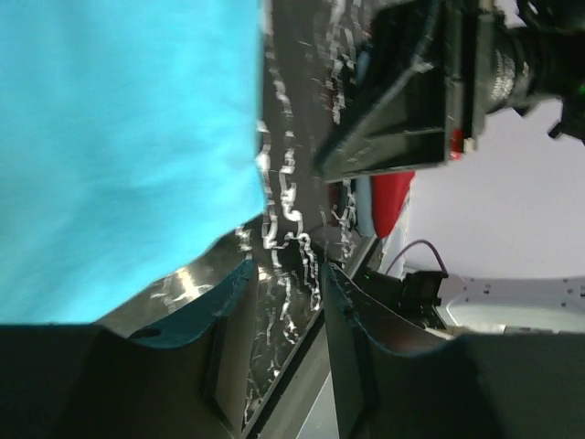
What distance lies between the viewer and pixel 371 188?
0.492 metres

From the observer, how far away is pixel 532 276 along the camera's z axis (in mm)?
806

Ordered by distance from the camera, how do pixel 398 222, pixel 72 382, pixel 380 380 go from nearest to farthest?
pixel 72 382
pixel 380 380
pixel 398 222

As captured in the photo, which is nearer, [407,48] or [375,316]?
[375,316]

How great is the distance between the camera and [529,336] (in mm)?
34

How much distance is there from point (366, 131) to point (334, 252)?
0.293m

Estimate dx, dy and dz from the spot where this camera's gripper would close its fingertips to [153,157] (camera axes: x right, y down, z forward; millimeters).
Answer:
(-69, -52, 31)

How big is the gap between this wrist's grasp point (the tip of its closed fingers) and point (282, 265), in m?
0.224

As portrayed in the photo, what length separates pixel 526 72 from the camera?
0.228 metres

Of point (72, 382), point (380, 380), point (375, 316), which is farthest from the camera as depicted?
point (375, 316)

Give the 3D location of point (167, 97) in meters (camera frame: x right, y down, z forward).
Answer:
(-0.062, -0.062, 0.175)

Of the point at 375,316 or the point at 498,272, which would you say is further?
the point at 498,272

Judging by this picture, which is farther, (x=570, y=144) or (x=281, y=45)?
(x=570, y=144)

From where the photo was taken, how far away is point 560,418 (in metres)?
0.029

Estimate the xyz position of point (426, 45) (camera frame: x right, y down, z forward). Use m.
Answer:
(0.075, -0.100, 0.199)

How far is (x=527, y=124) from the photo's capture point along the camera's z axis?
0.610 m

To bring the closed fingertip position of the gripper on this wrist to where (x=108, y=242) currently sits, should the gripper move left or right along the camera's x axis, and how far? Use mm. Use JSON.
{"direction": "left", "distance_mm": 87}

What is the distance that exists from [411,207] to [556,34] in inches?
24.91

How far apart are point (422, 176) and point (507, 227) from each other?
20.9 centimetres

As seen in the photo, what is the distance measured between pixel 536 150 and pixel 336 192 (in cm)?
42.8

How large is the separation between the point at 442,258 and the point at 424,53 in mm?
786

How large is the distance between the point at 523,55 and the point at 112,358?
10.87 inches

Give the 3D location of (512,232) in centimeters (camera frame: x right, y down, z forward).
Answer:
(47.1, 2.1, 76.2)

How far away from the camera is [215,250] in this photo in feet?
0.888

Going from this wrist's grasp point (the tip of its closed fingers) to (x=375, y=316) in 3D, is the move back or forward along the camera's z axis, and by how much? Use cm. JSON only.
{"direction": "back", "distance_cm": 6.2}

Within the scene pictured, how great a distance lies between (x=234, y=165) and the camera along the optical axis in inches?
9.06

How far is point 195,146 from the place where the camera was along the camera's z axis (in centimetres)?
19.8
